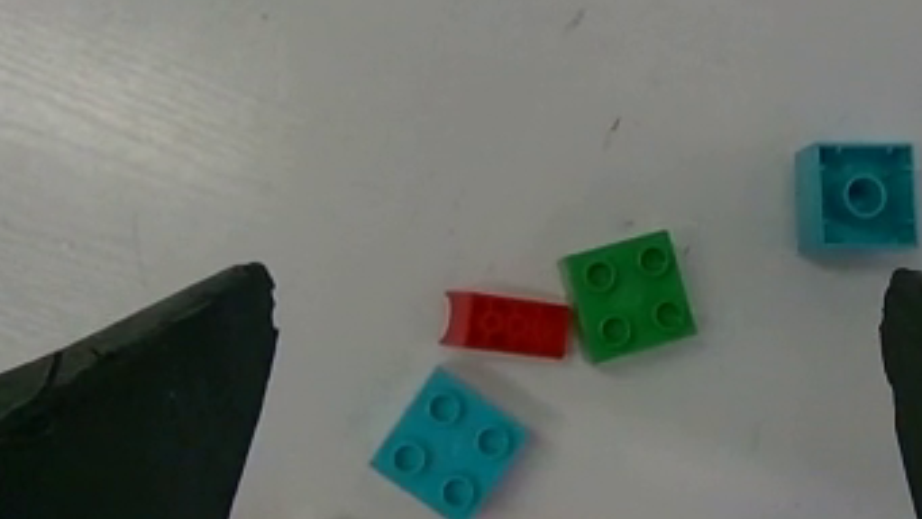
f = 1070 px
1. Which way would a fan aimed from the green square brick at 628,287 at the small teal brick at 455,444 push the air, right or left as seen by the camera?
left
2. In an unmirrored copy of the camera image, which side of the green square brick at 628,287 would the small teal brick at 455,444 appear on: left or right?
left
